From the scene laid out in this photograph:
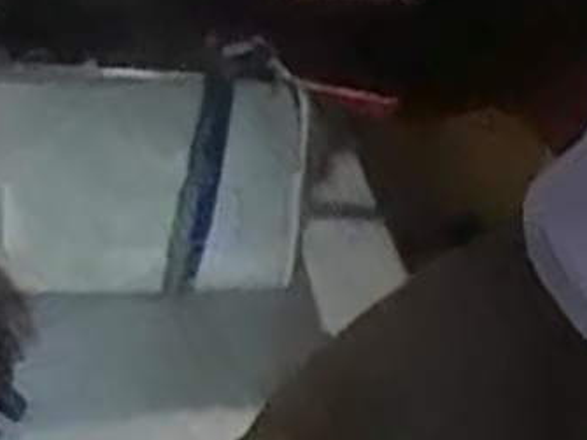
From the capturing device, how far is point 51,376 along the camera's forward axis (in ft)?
1.391

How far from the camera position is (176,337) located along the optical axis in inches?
17.83

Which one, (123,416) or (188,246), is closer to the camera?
(123,416)

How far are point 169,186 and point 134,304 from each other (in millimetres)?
42

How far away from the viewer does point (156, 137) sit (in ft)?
1.461

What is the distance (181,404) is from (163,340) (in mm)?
35

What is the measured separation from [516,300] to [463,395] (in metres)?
0.030

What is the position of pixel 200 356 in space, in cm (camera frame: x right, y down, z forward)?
(-3.1, 4.5, 44.6)

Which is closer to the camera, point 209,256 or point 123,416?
point 123,416

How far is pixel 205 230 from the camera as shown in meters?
0.461

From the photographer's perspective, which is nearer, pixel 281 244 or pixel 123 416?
pixel 123 416

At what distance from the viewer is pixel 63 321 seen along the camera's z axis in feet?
1.461

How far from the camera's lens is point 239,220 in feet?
1.514

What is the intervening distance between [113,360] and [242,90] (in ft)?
0.323

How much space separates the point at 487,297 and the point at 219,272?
0.467 feet

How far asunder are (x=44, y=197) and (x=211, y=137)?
0.192ft

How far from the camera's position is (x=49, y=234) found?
44.8cm

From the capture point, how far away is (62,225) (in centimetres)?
44.8

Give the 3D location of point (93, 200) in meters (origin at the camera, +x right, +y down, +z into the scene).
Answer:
(-0.067, -0.006, 0.449)

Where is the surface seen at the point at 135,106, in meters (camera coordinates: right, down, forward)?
(-0.052, -0.037, 0.440)

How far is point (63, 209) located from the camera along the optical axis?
1.465 feet
